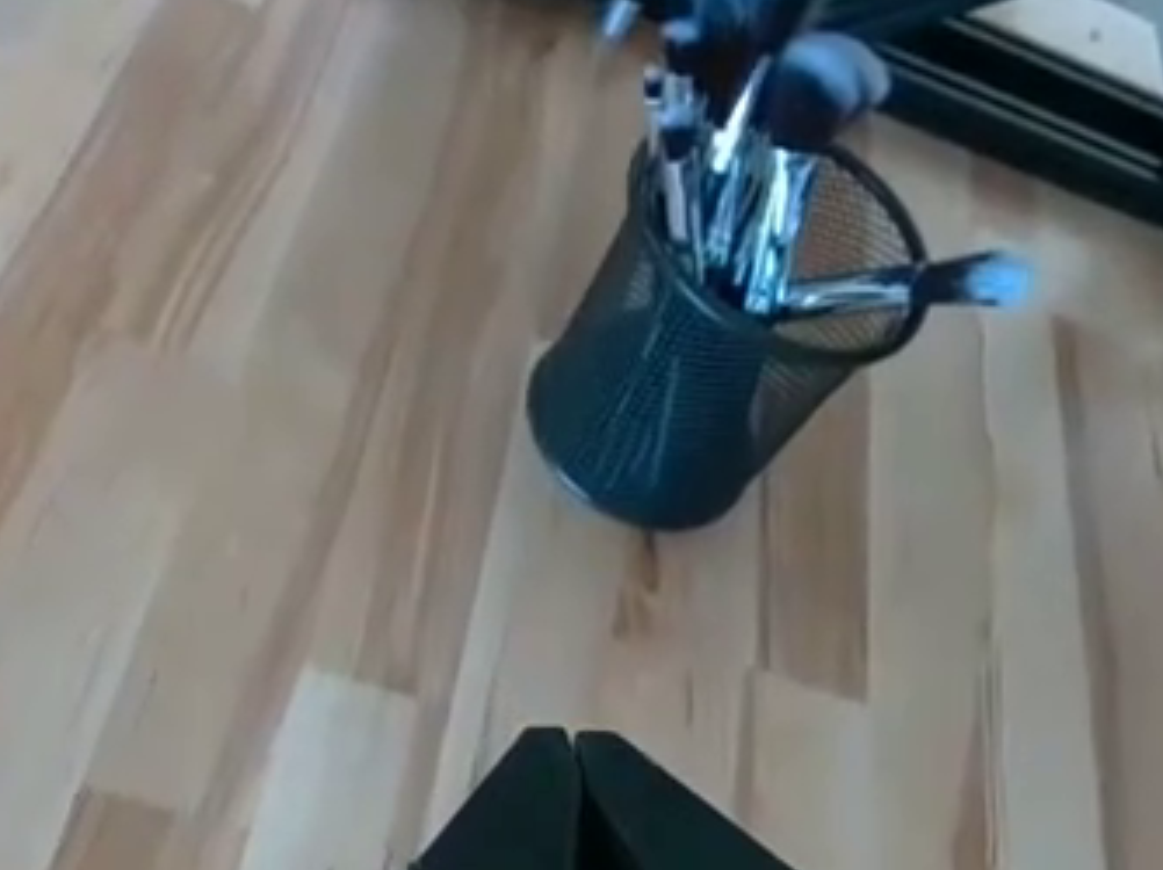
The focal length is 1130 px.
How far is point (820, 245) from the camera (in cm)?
32.4
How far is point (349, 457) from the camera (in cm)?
35.0
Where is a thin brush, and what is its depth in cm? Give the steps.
Pixel: (983, 276)
Opposite edges: (787, 287), (1027, 279)
Size in pixels = √((1027 - 787)² + (287 - 279)²) = 240 px
Actual size ≈ 6.0 cm
Distance = focal length × actual size / size in pixels = 1130 × 6.0 / 240 = 28.2 cm
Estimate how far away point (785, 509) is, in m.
0.392
